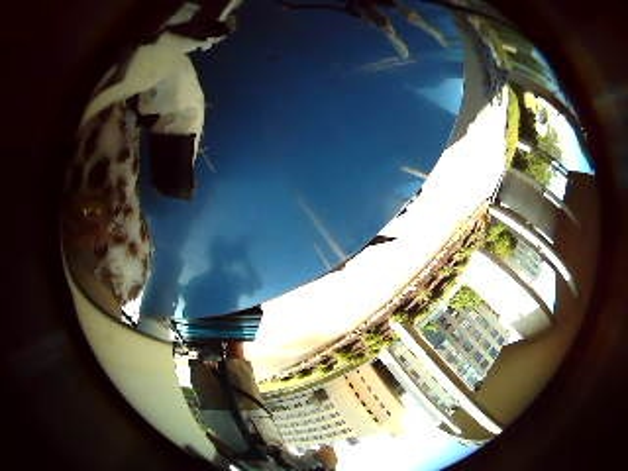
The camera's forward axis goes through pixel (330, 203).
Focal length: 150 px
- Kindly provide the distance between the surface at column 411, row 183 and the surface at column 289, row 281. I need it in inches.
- It's about 10.0 inches.
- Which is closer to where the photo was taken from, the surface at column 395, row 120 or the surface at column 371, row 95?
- The surface at column 371, row 95 is in front.
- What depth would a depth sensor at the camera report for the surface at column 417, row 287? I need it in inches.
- The surface at column 417, row 287 sits about 162.8 inches away.
